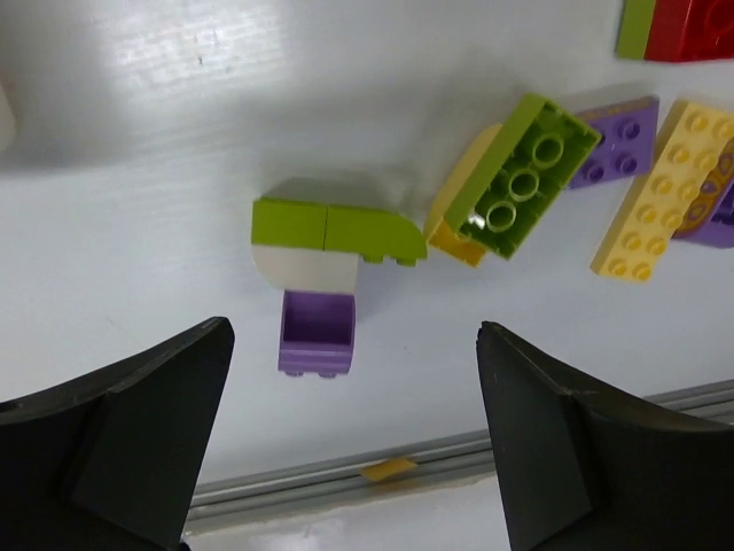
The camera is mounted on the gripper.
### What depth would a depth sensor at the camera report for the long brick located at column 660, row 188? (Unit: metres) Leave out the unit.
0.228

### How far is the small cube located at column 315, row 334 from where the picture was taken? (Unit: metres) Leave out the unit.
0.207

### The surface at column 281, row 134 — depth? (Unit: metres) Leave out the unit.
0.208

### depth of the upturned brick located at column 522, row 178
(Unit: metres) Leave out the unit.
0.193

